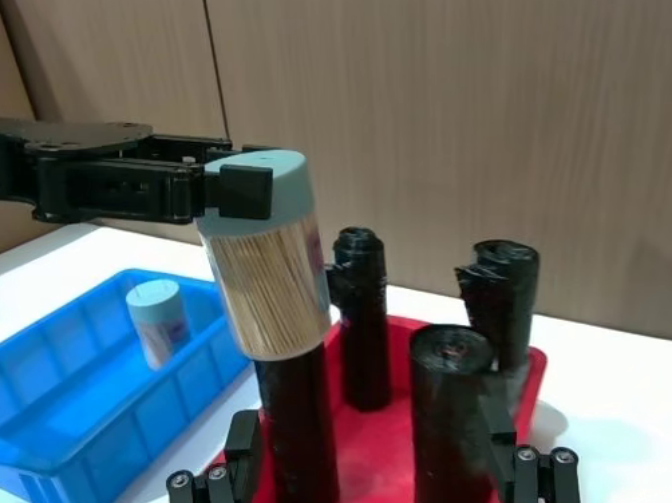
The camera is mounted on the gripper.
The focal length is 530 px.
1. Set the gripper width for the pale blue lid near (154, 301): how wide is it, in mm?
48 mm
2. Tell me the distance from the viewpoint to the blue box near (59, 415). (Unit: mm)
479 mm
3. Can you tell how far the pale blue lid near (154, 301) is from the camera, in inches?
19.3 in
